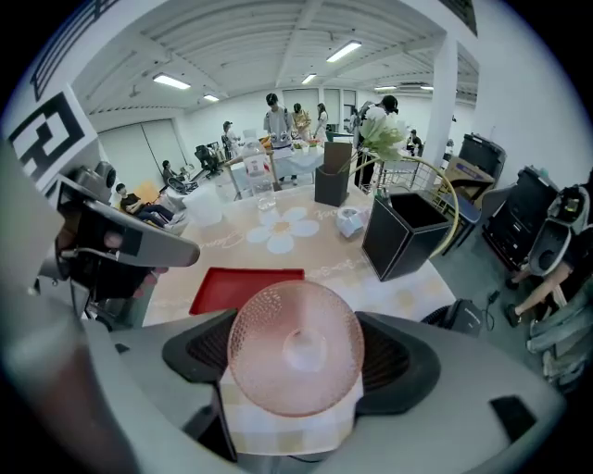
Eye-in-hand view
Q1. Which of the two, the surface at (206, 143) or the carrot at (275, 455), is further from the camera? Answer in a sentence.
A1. There isn't a carrot in this view.

Q2. Point to the red tray.
A2. (246, 289)

Q3. Tell me the distance from the viewpoint to the surface at (296, 260). Answer in m. Tell me briefly.
A3. Around 0.265 m.

Q4. If I'm looking through this camera, how far away is the black box at (408, 236)? Answer in m. Answer in a sentence.
A4. I'd estimate 0.136 m.

Q5. Need the closer of the surface at (347, 262) and the surface at (248, 200) to the camera. Answer in a sentence.
A5. That's the surface at (347, 262).

